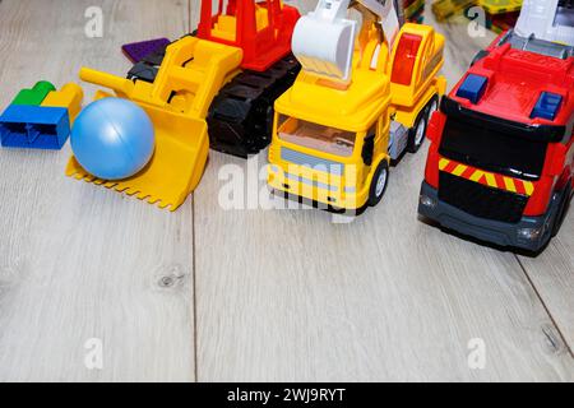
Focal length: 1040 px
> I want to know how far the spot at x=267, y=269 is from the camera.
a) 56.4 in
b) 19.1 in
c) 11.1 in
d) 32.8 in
d
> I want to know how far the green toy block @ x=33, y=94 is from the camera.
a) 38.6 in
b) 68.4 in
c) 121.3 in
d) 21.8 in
a
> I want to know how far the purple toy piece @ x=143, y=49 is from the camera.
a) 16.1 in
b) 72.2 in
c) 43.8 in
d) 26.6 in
c
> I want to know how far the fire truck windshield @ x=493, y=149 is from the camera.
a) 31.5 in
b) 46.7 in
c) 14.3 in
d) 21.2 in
a
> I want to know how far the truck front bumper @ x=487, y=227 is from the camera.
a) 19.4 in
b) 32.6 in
b
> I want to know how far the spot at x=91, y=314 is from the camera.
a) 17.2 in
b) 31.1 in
b
